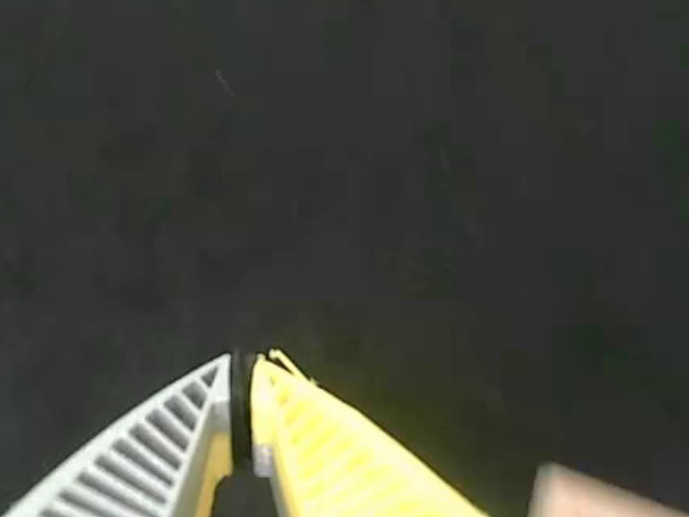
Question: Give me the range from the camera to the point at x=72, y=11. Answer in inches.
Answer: ~8.3 in

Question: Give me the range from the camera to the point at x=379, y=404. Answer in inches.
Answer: ~8.0 in

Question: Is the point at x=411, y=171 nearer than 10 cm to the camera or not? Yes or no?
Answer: No

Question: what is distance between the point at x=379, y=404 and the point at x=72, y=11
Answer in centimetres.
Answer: ~14.6 cm

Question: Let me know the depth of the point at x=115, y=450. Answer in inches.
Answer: ~4.0 in

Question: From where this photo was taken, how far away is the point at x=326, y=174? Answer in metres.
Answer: ~0.218 m

